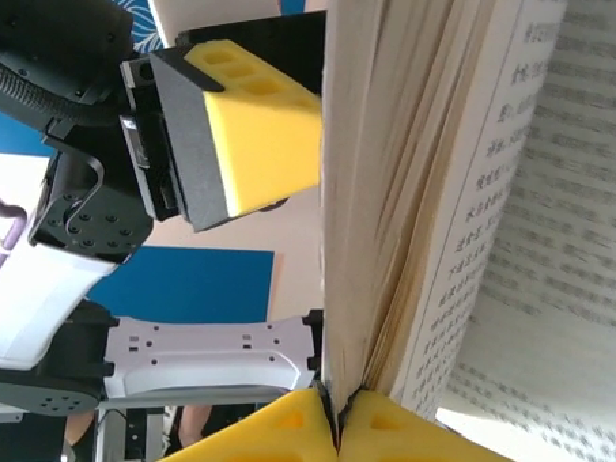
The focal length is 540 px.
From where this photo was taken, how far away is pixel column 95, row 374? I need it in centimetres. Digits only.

47.0

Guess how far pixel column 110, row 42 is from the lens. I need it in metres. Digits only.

0.237

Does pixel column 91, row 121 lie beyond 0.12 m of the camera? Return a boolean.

True

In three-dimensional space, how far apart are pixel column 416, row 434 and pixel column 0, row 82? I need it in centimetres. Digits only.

23.5

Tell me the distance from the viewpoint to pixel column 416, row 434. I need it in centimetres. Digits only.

7.5

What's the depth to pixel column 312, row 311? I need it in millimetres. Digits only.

553

